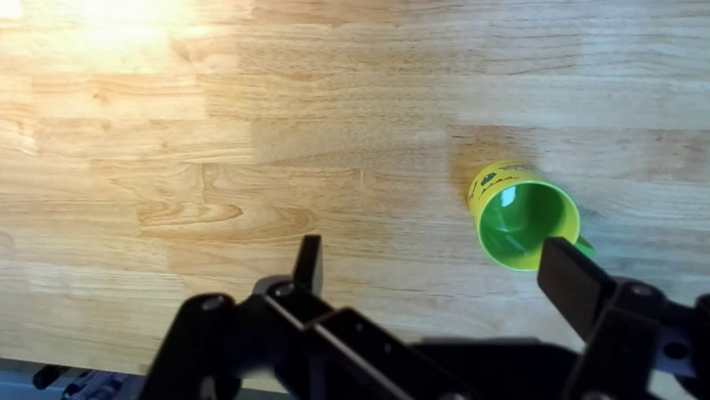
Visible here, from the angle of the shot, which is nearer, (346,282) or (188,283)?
(346,282)

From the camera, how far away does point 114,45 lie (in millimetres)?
466

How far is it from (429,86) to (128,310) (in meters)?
0.505

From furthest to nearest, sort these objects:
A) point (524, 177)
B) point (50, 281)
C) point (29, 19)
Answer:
1. point (50, 281)
2. point (29, 19)
3. point (524, 177)

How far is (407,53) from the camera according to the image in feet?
1.372

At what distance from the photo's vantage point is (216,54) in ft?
1.476

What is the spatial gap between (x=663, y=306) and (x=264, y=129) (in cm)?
41.8

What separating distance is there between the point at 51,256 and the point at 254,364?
1.983 ft

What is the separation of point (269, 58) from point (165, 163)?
18.6 cm

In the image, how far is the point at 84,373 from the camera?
1.675m

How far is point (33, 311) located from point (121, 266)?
0.185m

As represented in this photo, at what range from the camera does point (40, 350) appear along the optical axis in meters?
0.629

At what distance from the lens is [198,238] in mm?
521

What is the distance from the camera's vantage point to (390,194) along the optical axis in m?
0.464

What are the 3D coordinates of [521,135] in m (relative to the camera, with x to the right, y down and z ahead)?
(0.171, -0.069, 0.423)

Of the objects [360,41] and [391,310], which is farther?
[391,310]

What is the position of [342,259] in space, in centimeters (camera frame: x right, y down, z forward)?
(-1.8, 7.0, 49.7)

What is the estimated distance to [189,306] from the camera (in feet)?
0.350

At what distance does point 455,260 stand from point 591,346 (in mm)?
397

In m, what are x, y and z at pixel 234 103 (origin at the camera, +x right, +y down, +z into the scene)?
(-0.139, -0.112, 0.462)

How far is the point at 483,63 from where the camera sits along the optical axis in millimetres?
409

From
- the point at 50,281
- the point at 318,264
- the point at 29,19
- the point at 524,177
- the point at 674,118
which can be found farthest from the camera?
the point at 50,281

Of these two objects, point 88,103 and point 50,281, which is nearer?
point 88,103
